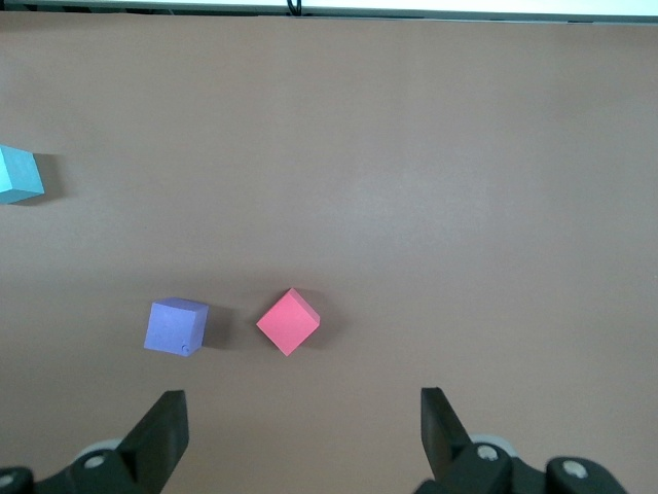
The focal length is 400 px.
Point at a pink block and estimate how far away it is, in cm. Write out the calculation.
Location: (289, 323)
Edges: (273, 305), (305, 338)
Size in pixels = sqrt((305 - 273)**2 + (338 - 305)**2) = 46 px
Real size ~ 6.0 cm
Distance from the camera = focal length * real size / size in pixels = 400 * 6.0 / 46 = 52.2 cm
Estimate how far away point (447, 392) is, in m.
0.580
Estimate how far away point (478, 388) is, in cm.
58.0
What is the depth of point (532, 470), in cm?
10.6
